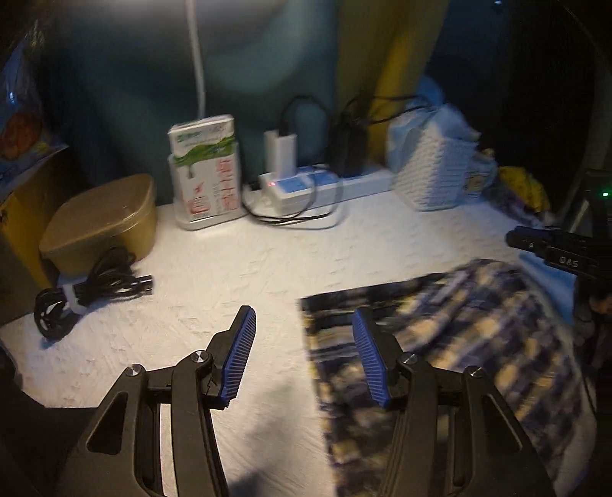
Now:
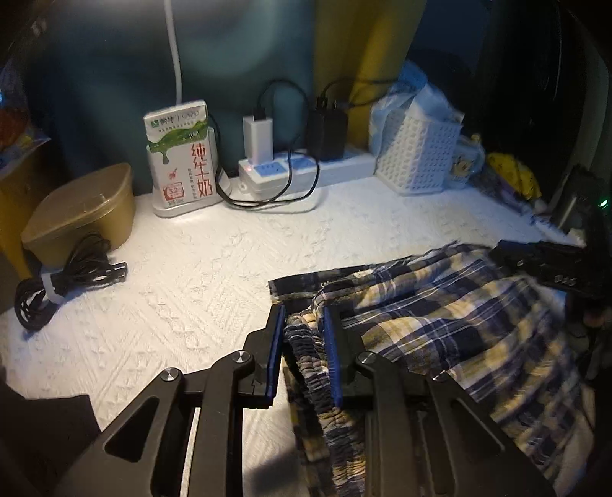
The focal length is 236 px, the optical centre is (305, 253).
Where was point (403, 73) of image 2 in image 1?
[420, 88]
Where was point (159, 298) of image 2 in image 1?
[189, 312]
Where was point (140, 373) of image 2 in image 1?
hidden
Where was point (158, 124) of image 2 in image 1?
[183, 138]
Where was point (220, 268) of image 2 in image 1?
[249, 284]
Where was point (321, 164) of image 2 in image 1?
[344, 181]
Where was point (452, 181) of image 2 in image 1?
[466, 195]
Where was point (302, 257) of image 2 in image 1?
[327, 274]
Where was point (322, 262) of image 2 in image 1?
[346, 279]
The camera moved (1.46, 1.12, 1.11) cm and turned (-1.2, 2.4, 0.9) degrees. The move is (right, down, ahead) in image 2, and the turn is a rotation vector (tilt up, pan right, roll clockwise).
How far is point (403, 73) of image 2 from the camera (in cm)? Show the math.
Same point in image 1: (420, 88)
Lens distortion: too large to triangulate
Depth ≈ 27.5 cm
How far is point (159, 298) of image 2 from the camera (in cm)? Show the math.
Same point in image 1: (189, 312)
Lens distortion: too large to triangulate
Depth ≈ 16.5 cm
